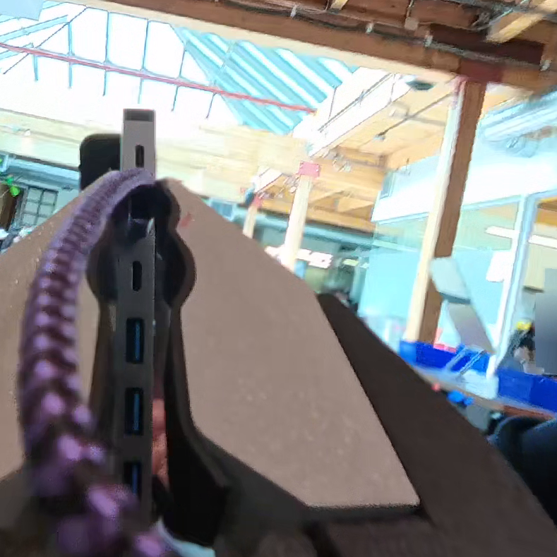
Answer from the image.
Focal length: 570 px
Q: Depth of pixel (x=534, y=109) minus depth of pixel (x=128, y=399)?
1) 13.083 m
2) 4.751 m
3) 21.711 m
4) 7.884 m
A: 2) 4.751 m
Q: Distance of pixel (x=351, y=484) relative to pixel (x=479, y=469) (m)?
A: 0.016 m.
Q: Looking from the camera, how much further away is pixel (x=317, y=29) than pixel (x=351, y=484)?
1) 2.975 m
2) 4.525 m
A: 2) 4.525 m
